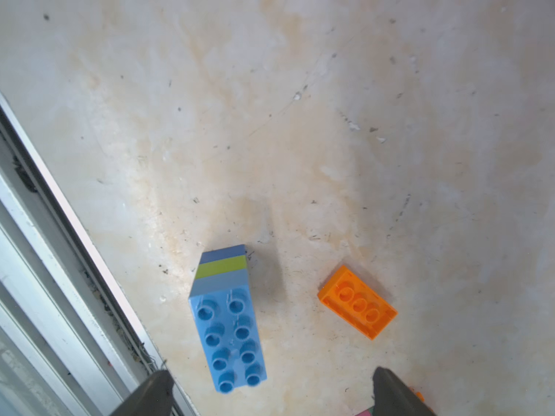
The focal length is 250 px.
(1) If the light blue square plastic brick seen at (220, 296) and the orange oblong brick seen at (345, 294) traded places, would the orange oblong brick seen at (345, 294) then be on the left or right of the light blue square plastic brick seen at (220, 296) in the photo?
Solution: left
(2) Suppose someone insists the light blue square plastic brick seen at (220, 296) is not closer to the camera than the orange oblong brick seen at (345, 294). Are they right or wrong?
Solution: wrong
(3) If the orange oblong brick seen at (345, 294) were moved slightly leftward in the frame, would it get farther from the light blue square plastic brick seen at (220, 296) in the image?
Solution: no
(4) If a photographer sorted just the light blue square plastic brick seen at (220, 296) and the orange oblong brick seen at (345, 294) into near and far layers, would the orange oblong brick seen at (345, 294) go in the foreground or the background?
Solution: the background
